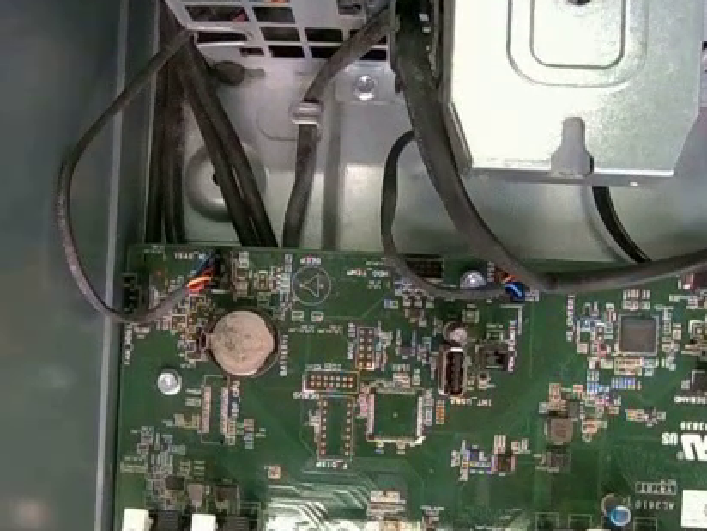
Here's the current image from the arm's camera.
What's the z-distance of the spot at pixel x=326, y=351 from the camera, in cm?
21.3
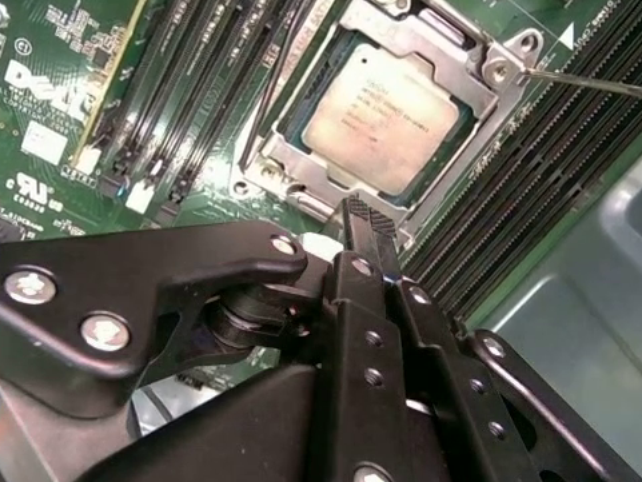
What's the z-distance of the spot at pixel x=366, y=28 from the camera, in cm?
16.3
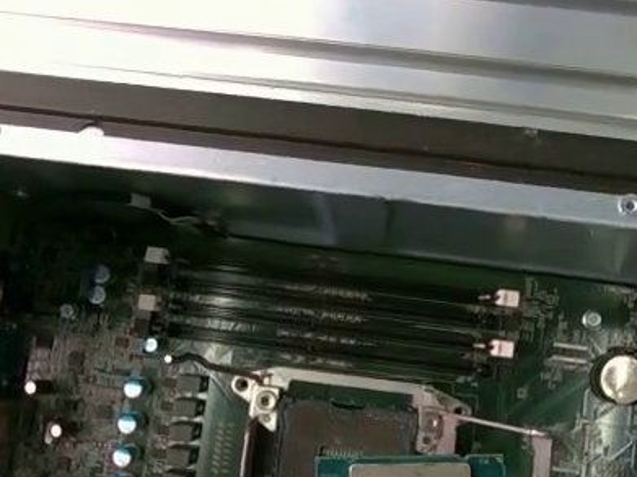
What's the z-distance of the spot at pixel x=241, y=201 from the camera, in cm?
23.1
